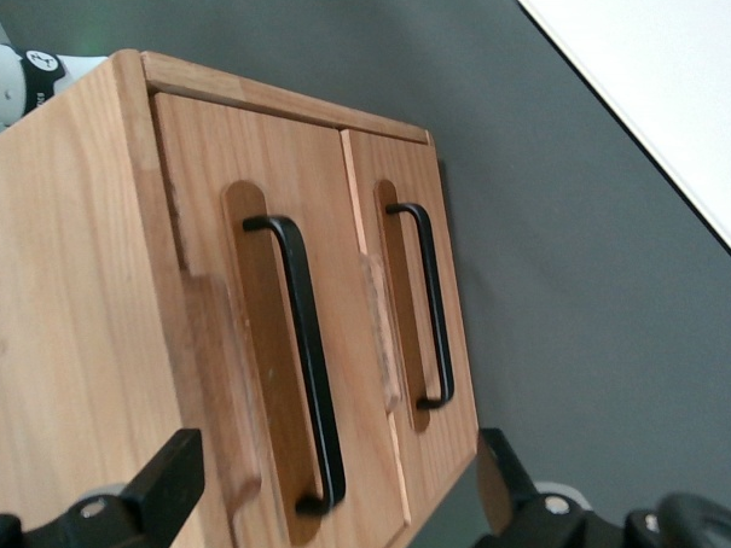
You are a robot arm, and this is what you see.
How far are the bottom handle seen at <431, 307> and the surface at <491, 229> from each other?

About 13.6 centimetres

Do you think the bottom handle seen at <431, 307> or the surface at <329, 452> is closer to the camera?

The surface at <329, 452>

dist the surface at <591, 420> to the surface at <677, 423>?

About 6.9 centimetres

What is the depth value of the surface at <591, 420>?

About 44.1 centimetres

